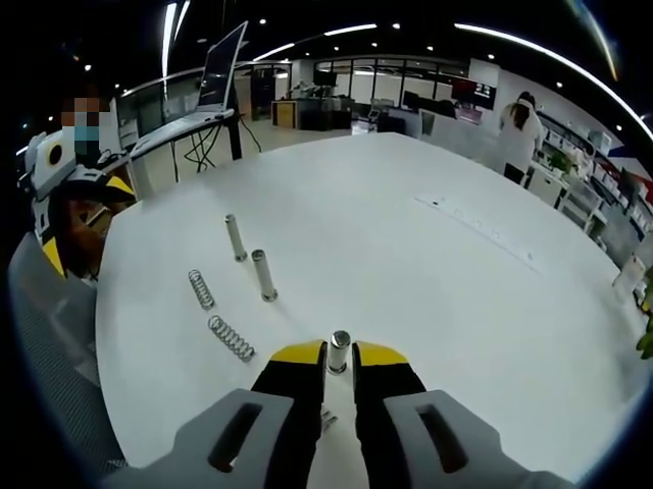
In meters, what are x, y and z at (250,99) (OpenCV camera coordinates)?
(-2.204, -3.918, 4.349)

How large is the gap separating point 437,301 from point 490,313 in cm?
7.4

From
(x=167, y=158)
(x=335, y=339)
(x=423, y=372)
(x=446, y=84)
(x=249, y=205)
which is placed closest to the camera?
(x=335, y=339)

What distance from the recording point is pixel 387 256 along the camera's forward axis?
0.263m

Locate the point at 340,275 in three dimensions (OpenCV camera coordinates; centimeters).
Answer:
(0.6, 2.9, 23.6)

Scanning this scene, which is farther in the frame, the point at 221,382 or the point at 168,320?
the point at 168,320

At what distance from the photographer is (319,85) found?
3.731 m

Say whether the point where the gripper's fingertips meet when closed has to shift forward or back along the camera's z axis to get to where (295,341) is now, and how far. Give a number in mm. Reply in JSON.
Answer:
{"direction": "forward", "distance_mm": 49}

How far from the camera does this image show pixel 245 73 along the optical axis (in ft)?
12.517

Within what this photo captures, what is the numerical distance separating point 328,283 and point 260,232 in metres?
0.128

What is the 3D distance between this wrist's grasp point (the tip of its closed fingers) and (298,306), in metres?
0.088

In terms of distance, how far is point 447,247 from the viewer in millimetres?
284

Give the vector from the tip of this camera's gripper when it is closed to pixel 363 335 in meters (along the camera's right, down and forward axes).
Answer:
(0.022, 0.017, 0.057)

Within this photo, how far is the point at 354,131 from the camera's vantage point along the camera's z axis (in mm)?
4548

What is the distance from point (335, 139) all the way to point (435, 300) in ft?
2.333

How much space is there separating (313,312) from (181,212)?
1.066 feet

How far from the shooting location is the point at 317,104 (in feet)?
13.668

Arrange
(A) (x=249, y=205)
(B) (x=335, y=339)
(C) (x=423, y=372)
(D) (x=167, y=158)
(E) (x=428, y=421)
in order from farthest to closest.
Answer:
1. (D) (x=167, y=158)
2. (A) (x=249, y=205)
3. (C) (x=423, y=372)
4. (B) (x=335, y=339)
5. (E) (x=428, y=421)

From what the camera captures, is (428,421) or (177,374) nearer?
(428,421)

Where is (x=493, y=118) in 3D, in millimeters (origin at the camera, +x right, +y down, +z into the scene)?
(2218, -1824, 1992)

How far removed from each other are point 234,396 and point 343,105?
5.809 m

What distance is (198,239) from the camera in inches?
10.66

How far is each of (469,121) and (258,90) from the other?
501.1 centimetres

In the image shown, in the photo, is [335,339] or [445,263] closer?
[335,339]

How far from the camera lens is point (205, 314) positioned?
185 millimetres

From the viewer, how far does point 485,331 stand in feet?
0.587

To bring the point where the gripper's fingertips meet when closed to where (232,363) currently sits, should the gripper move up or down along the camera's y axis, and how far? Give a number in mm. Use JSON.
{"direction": "down", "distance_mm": 37}
